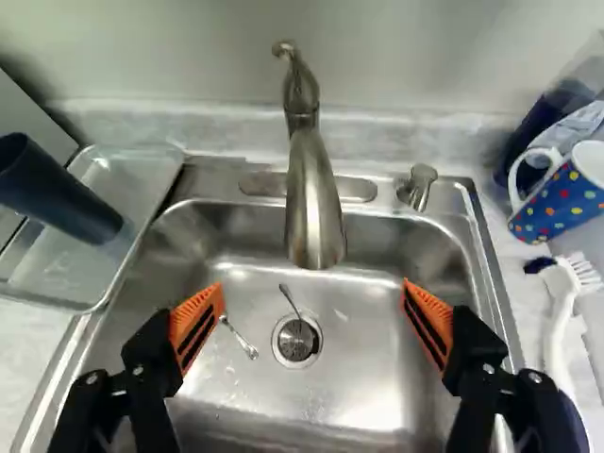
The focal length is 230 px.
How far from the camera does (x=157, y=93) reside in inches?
16.31

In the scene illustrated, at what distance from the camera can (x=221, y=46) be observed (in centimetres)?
33.7

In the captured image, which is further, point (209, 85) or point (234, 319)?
point (234, 319)

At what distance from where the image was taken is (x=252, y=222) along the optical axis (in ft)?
1.506

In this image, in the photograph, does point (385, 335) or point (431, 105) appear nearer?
point (431, 105)

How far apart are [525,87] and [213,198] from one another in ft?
1.788

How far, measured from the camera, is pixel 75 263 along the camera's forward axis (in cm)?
36.6

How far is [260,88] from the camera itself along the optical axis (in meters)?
0.386

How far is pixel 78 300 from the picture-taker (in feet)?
1.096

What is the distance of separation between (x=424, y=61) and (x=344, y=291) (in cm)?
44.8

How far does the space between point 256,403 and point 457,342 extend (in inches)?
18.10

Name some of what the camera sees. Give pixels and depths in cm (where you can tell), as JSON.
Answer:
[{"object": "faucet lever", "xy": [301, 91], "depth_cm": 26.4}, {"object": "dark blue cup", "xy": [66, 199], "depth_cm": 30.3}, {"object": "clear tray", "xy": [136, 158]}, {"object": "white brush", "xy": [559, 315], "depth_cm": 30.9}]

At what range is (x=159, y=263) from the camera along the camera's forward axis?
0.416 metres

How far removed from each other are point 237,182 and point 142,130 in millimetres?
225

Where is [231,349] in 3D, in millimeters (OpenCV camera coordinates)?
(-169, 249, 484)

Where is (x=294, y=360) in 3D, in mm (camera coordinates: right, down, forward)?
(-32, 264, 473)

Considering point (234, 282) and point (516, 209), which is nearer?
point (516, 209)

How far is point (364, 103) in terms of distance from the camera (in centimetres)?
38.8
